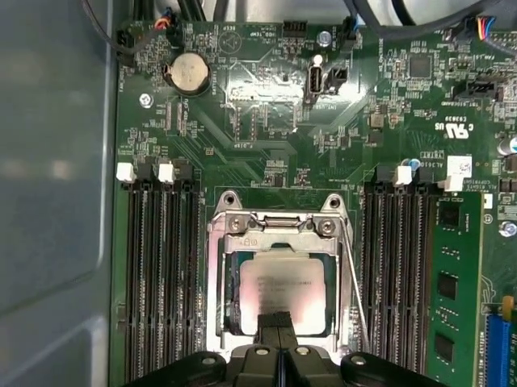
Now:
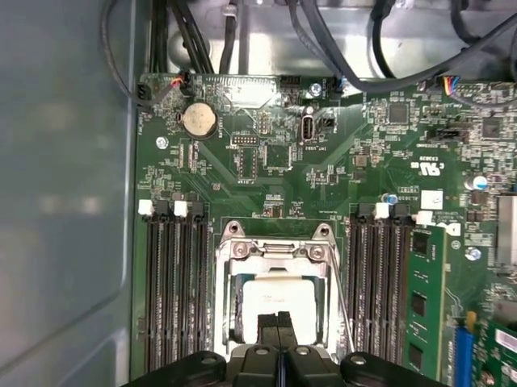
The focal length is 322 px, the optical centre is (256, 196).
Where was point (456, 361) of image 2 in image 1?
[488, 354]
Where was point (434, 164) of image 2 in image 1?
[461, 125]
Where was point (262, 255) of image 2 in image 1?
[262, 231]
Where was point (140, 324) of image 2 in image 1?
[121, 311]
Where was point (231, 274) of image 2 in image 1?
[226, 252]
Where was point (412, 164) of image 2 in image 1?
[436, 126]
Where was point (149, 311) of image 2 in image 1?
[130, 296]
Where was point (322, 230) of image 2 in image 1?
[332, 202]
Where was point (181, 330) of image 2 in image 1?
[168, 319]
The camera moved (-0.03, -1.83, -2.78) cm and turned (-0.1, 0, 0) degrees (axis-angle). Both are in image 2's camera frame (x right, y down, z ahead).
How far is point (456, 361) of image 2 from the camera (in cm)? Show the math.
Same point in image 1: (488, 354)
Lens distortion: small
Corrected for the turn = (488, 354) rotated by (0.1, 0, 0) degrees = (488, 353)
Disparity in x = 488 - 456 = 32 px
Pixels from centre = 488 - 256 = 232 px
Depth = (focal length × move right - pixels from centre × move ahead) / disparity = (322 × (-0.03) - 232 × (-2.78)) / 32 = (-9.66 - (-644.96)) / 32 = 635.3 / 32 = 19.9 cm
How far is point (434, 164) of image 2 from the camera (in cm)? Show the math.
Same point in image 1: (461, 125)
Lens distortion: small
Corrected for the turn = (461, 125) rotated by (0.1, 0, 0) degrees = (461, 124)
Disparity in y = 124 - 164 = -40 px
Pixels from centre = 124 - 196 = -72 px
Depth = (focal length × move down - pixels from centre × move ahead) / disparity = (322 × (-1.83) - (-72) × (-2.78)) / (-40) = (-589.26 - 200.16) / (-40) = -789.42 / (-40) = 19.7 cm
